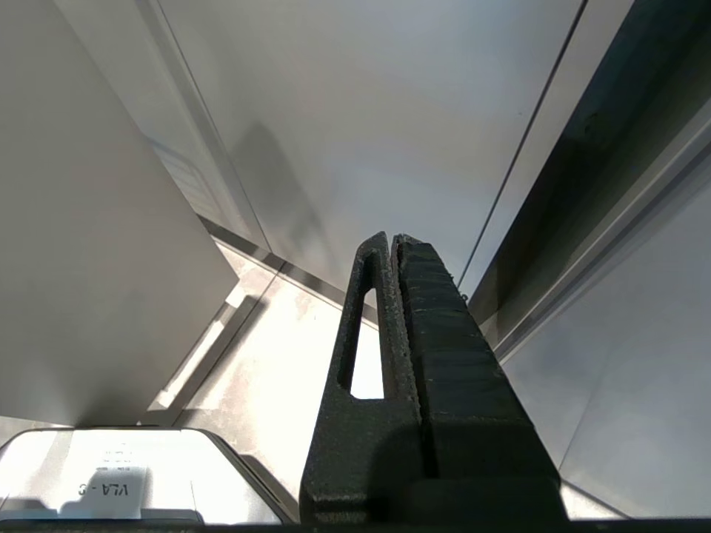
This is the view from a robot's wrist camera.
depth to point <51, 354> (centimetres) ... 50.7
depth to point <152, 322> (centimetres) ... 66.7
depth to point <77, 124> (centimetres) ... 39.8
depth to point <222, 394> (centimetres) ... 85.7
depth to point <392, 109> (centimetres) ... 34.7
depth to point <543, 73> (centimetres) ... 26.3
